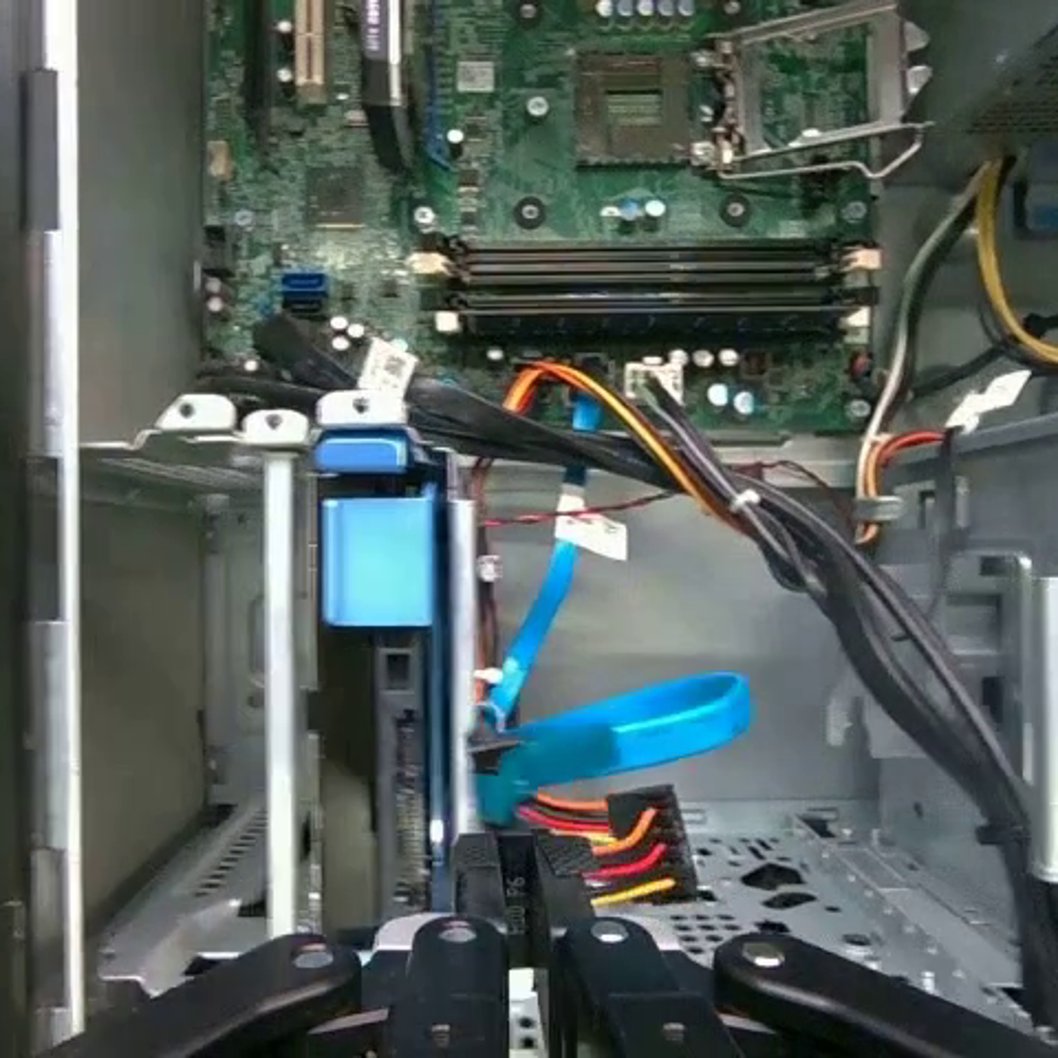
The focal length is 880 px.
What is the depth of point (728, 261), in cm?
31.0
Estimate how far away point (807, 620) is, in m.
0.335
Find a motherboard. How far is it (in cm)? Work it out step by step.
Location: (483, 186)
Edge pixels: (206, 218), (873, 218)
Span in the image = 873 - 206 = 667 px
True span ~ 24.4 cm
Distance from the camera = focal length * true span / span in the image = 880 * 24.4 / 667 = 32.2 cm
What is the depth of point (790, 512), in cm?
26.1
